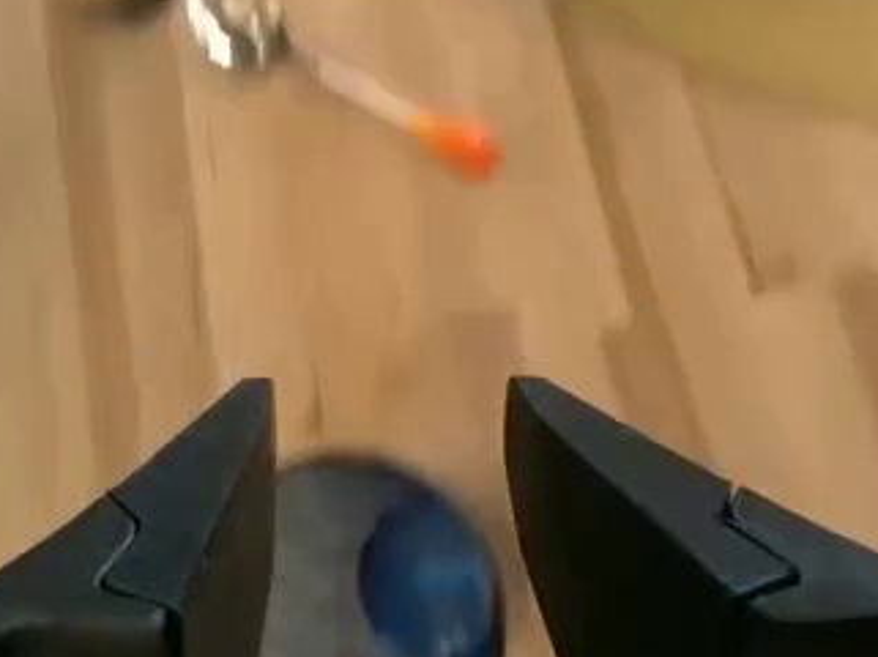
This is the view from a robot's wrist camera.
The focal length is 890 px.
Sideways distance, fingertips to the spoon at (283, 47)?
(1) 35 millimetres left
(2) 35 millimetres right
1
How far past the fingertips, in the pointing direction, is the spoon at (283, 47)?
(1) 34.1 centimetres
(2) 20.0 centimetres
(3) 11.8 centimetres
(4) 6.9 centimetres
1
